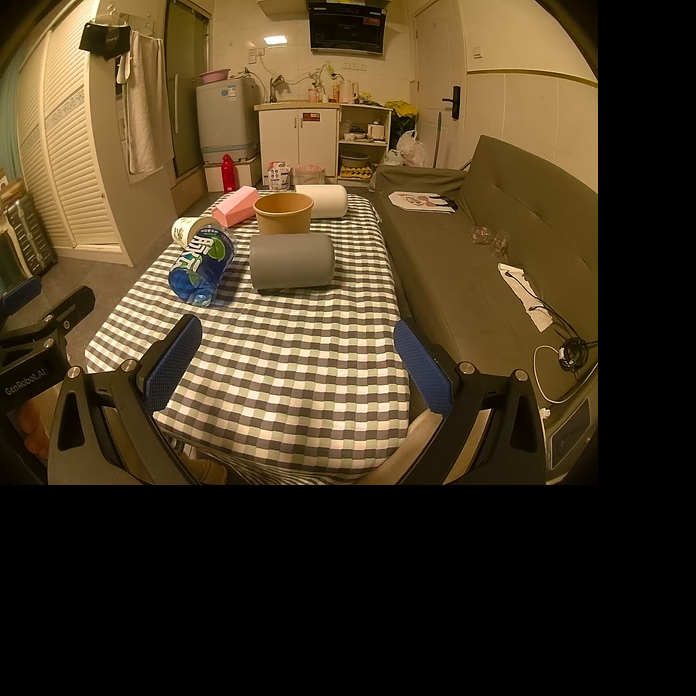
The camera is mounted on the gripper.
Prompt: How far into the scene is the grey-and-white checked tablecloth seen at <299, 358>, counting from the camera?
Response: Around 0.216 meters.

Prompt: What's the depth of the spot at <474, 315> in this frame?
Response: Around 0.473 meters.

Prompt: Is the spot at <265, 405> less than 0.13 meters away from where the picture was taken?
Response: No.

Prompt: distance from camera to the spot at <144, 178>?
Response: Around 1.181 meters.

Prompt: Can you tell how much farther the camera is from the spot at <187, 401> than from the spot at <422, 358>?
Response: Around 0.091 meters.

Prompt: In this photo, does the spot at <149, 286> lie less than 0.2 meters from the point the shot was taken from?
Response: No.

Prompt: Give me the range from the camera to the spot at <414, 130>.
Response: Around 1.779 meters.

